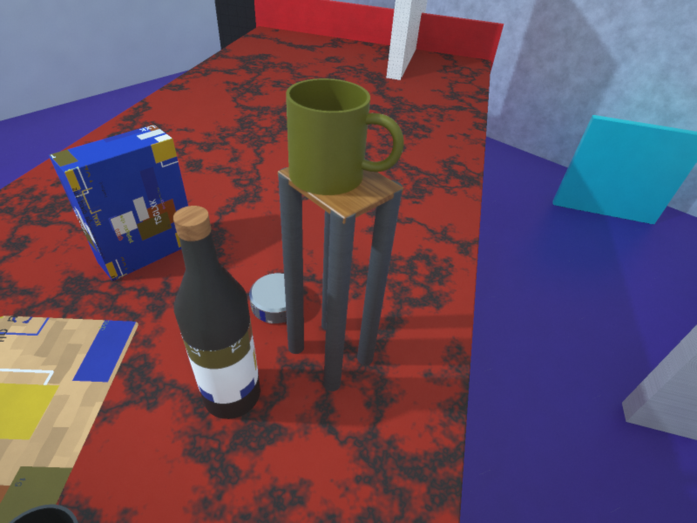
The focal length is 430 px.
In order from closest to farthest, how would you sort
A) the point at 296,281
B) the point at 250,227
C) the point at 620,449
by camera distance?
the point at 296,281 → the point at 250,227 → the point at 620,449

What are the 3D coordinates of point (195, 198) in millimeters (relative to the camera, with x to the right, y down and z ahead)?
(-322, -133, 912)

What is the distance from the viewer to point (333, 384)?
59.0 cm

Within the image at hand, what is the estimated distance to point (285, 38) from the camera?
1732mm

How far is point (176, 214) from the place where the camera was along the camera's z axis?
386 millimetres

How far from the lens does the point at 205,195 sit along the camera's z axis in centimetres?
92.1

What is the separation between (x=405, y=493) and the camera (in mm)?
510

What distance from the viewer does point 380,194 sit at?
0.426 m

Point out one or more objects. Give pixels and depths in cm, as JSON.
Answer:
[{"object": "can", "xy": [269, 299], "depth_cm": 67.2}, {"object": "box", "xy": [125, 197], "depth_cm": 66.4}, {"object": "mug", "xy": [333, 136], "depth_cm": 37.9}, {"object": "bottle", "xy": [214, 322], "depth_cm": 43.7}]

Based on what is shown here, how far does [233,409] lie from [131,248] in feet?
1.126

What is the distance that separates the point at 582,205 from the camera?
7.945ft

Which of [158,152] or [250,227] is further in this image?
[250,227]

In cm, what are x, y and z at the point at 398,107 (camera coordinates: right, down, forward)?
(15.2, -46.6, 131.2)

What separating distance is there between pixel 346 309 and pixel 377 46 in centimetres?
154.2

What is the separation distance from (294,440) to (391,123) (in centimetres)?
40.0

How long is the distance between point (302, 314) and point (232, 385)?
132mm

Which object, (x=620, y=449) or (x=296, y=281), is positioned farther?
(x=620, y=449)

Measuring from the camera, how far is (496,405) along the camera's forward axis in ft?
4.996
